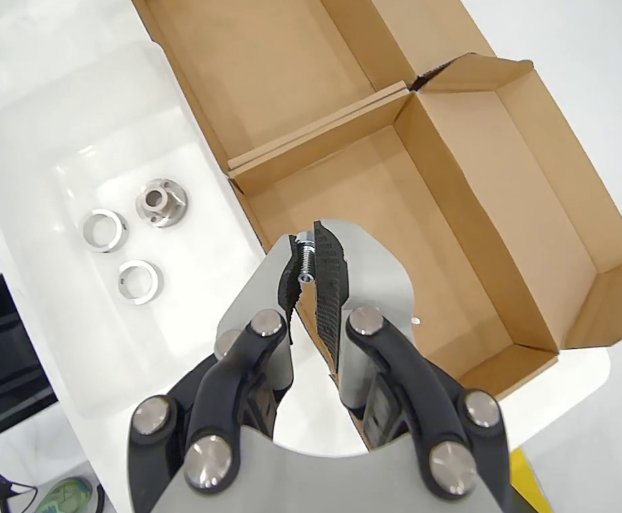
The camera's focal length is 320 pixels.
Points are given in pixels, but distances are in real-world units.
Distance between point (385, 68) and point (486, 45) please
26.0 centimetres
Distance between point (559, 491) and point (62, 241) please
157.0 centimetres
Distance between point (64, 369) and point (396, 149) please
40.2 centimetres
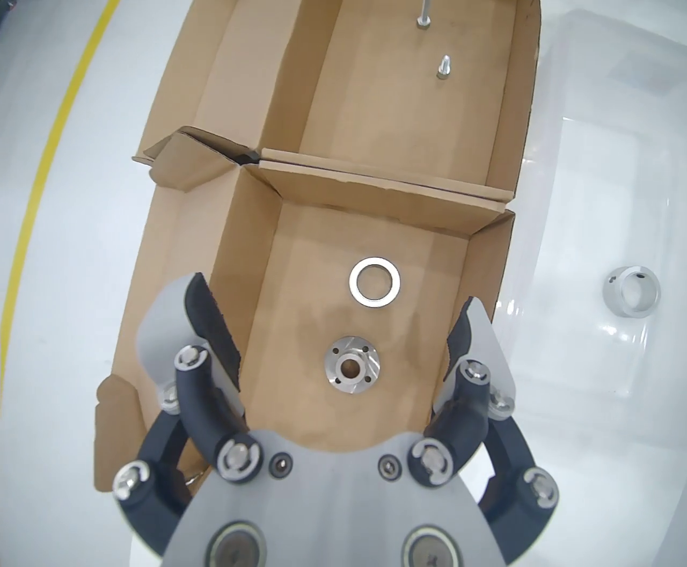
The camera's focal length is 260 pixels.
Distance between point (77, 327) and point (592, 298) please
170.1 centimetres
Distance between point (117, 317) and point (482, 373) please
143.7 centimetres
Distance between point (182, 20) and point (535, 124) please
175.0 centimetres
